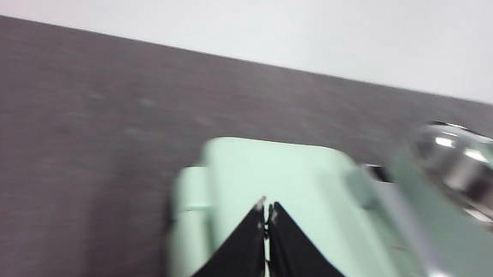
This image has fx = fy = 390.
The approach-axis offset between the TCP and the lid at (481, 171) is 22 cm.
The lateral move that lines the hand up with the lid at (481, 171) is 20 cm to the right.
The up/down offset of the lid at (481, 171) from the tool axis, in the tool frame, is 10 cm down.
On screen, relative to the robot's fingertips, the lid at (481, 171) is higher.
